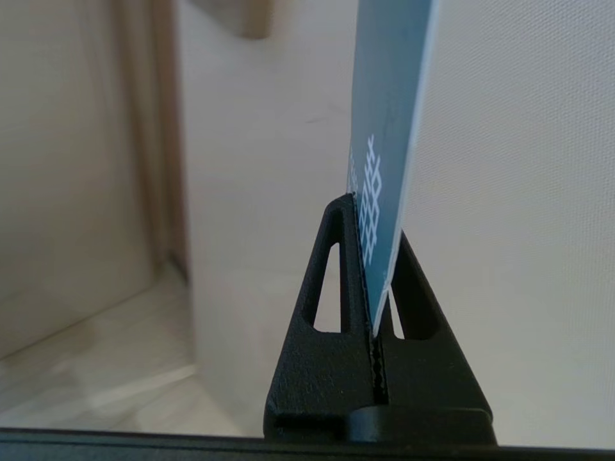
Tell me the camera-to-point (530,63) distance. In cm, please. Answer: 15.7 cm
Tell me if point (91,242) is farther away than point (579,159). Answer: yes
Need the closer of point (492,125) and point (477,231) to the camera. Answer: point (492,125)
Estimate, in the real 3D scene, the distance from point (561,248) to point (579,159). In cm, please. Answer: 4.4 cm
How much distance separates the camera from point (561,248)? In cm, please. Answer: 18.4 cm
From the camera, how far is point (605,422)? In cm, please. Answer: 21.0 cm
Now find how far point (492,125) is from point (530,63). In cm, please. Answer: 3.0 cm
